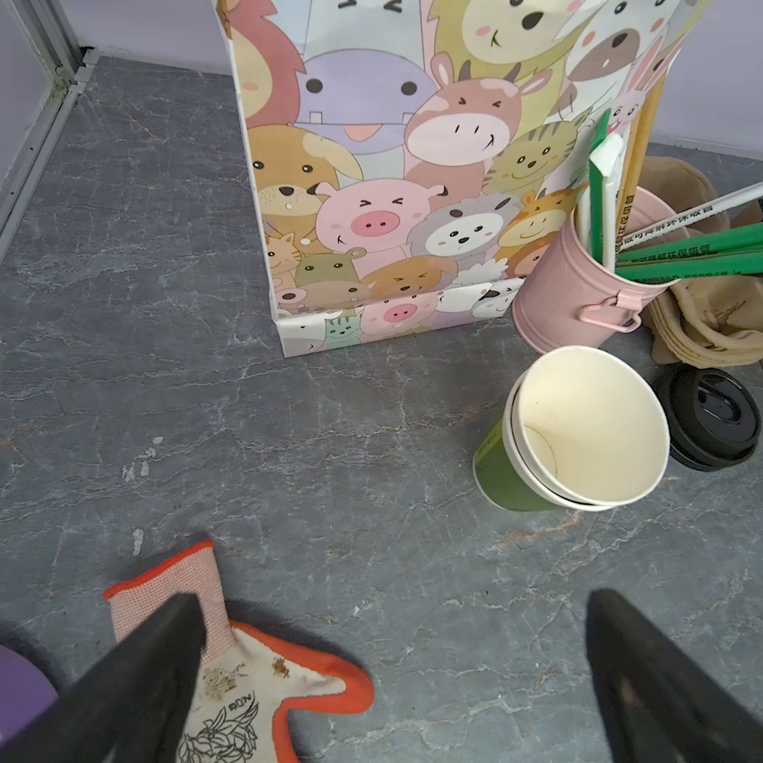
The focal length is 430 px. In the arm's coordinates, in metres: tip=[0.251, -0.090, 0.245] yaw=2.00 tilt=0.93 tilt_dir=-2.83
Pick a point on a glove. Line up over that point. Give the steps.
Glove: pixel (243, 688)
Spot straight below the gripper: (334, 605)
Offset right in the image ~ -0.054 m
Offset up in the image ~ -0.042 m
Image right, in the arm's axes = (cos(yaw), sin(yaw)) = (cos(2.00), sin(2.00)) = (-0.416, 0.909)
Image up, in the arm's axes = (-sin(yaw), cos(yaw)) = (-0.909, -0.416)
Move = offset right * image right + offset up * image up = -0.054 * (-0.416, 0.909) + (-0.042) * (-0.909, -0.416) = (0.061, -0.032) m
Goal = tip + move = (0.251, -0.090) + (0.061, -0.032) = (0.312, -0.122) m
Distance to move = sqrt(0.061**2 + (-0.032)**2) = 0.069 m
Lined up to begin with (within 0.02 m)? 0.069 >= 0.02, so no
